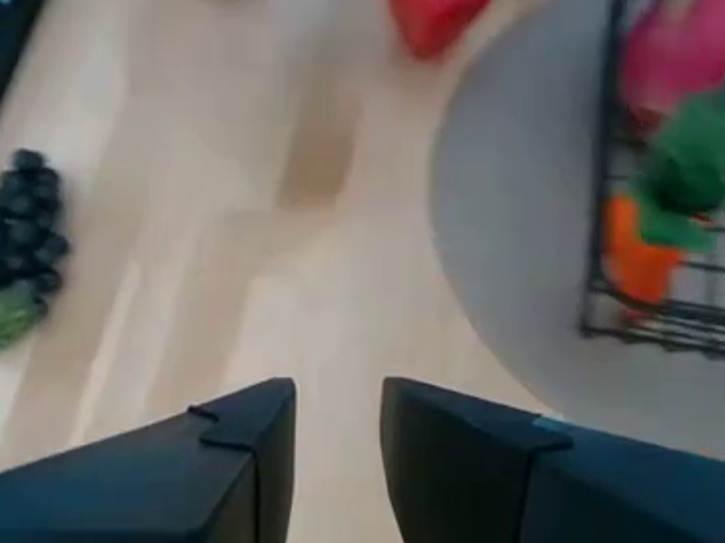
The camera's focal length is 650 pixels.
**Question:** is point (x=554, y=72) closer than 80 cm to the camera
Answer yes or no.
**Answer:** yes

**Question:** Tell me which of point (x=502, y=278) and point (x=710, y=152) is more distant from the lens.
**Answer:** Point (x=502, y=278) is more distant.

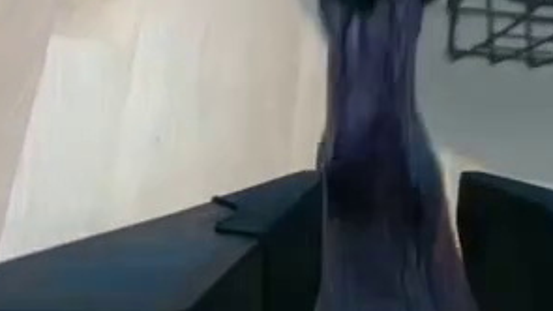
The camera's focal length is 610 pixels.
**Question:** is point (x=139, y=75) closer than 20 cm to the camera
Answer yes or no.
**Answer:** no

